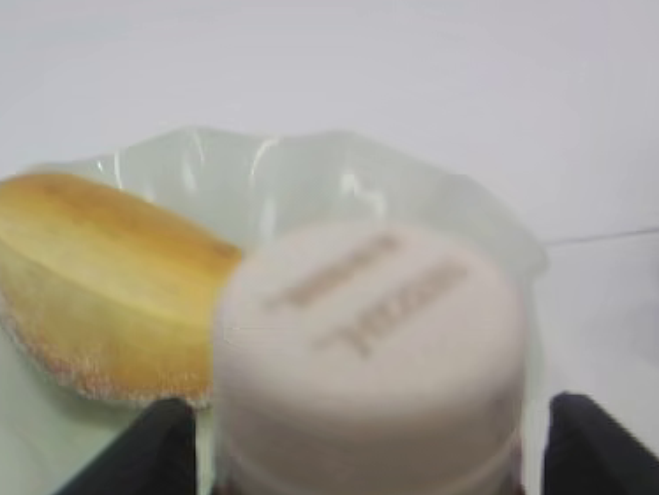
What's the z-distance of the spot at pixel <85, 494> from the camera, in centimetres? around 9.2 cm
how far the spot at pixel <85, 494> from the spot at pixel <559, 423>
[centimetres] around 5.7 cm
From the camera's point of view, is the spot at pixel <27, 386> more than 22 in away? no
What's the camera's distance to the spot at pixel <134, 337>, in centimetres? around 27.8 cm
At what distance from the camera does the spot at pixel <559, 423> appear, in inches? around 4.3 in
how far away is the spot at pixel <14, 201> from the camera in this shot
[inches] around 11.6 in
